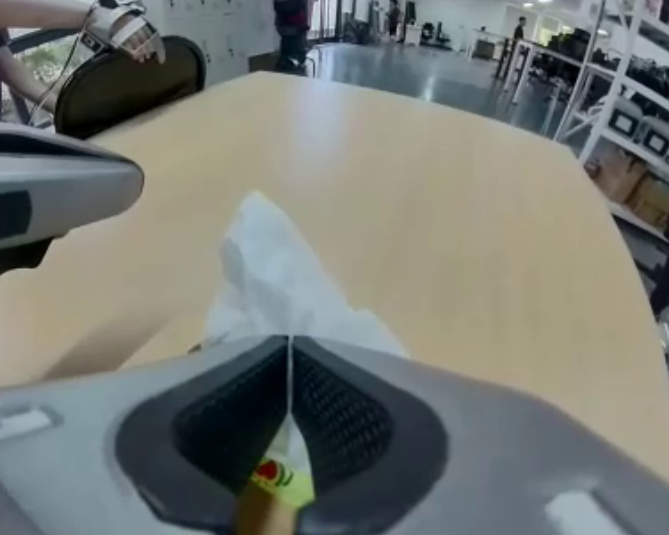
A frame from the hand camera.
In terms of distance to the camera, which is greater: the surface at x=187, y=180 or the surface at x=299, y=84?
surface at x=299, y=84
In this picture, how far from the camera is the black chair in meters? Roughly is fine.
0.36
Which object lies further away from the lens, the surface at x=212, y=167 or the surface at x=246, y=130?
surface at x=246, y=130
